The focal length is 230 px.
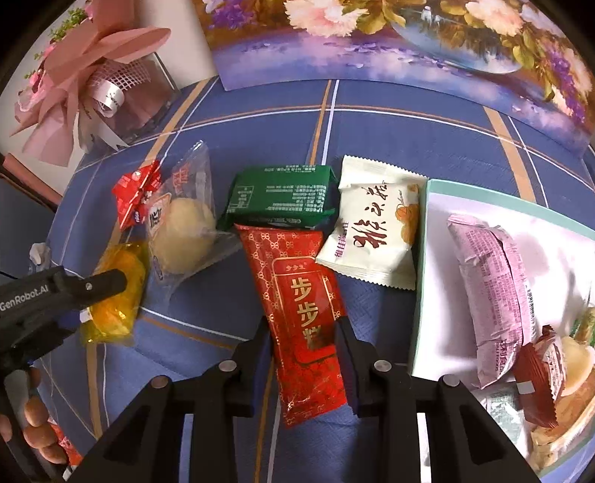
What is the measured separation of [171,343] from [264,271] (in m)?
0.112

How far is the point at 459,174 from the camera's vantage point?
0.513ft

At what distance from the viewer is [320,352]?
0.109 meters

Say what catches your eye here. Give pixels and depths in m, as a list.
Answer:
- purple snack pack (494, 290): 0.088 m

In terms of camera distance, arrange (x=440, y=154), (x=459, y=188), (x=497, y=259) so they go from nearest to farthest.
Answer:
(x=497, y=259) → (x=459, y=188) → (x=440, y=154)

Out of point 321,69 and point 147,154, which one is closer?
point 321,69

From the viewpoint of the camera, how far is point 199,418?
0.152 ft

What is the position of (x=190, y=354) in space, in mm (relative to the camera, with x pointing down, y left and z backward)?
(84, 83, -147)

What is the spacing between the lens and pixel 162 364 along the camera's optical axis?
0.147m

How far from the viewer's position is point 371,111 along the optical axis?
20.0 cm

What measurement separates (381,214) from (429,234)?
0.126 ft

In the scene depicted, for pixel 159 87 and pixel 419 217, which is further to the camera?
pixel 159 87

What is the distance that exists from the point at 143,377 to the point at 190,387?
0.146 metres

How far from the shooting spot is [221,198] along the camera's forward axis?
193 millimetres

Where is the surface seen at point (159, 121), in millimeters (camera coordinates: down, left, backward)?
(-202, 224, -292)

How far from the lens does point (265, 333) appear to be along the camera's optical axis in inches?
3.90

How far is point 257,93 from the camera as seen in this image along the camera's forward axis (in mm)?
252

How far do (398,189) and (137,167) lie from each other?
0.318m
